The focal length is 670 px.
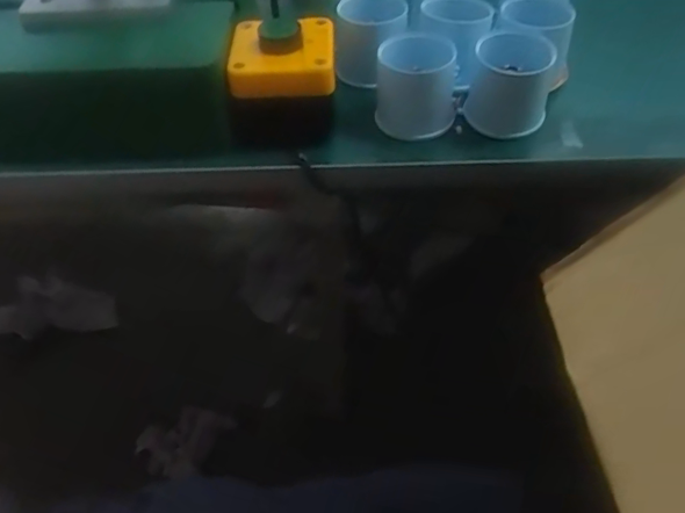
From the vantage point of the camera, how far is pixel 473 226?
1.27 meters

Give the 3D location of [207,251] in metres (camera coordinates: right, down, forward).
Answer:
(-0.310, -0.012, 1.533)

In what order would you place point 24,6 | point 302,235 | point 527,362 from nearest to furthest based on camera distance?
point 24,6 → point 527,362 → point 302,235

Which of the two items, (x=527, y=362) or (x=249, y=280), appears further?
(x=249, y=280)

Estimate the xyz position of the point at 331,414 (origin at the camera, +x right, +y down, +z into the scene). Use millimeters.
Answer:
(-20, 282, 1192)

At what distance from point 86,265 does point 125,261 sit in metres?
0.10

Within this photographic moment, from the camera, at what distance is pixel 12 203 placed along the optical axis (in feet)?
5.29

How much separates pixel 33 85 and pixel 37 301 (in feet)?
3.19

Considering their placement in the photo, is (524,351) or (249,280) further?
(249,280)

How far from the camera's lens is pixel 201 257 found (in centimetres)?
154.4

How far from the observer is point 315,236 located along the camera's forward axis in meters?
1.39

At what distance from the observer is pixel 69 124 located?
0.43 meters

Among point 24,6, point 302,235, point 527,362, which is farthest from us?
point 302,235

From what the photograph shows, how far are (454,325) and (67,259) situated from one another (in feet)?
3.14

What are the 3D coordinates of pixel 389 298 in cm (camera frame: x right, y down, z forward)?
(9.4, 8.4, 133.1)

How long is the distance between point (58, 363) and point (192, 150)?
0.94 meters

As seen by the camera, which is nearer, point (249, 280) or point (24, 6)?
point (24, 6)

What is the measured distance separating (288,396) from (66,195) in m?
0.77

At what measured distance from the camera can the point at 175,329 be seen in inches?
49.83

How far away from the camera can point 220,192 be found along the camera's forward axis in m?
0.81

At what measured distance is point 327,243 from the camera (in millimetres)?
1388

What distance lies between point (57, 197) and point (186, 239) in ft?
1.09

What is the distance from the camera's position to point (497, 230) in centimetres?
123.4
